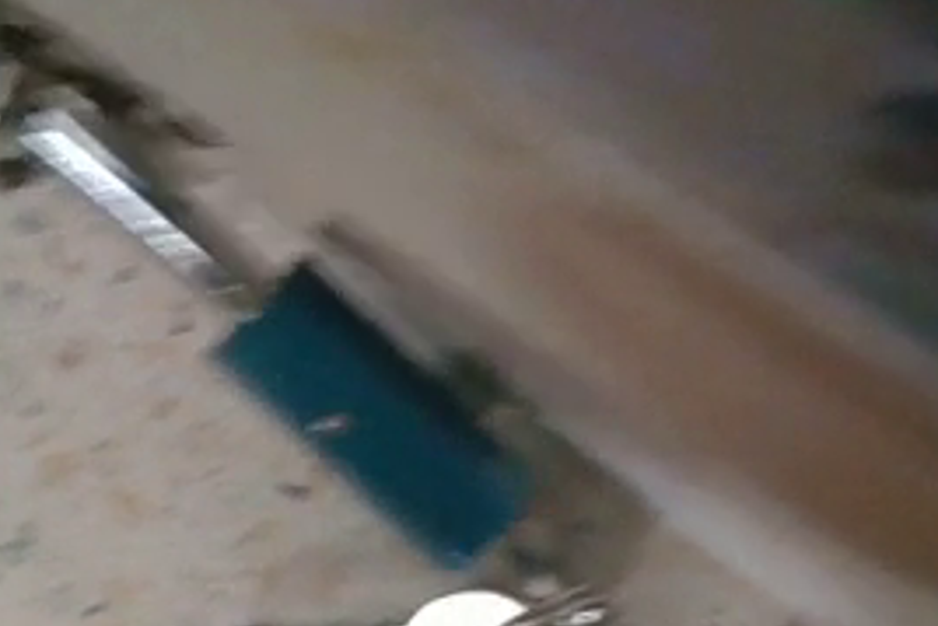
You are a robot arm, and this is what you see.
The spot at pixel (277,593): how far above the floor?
Measured up from the floor, the spot at pixel (277,593) is at 0.0 in.
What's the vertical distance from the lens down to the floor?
The lens's height over the floor is 4.6 in.
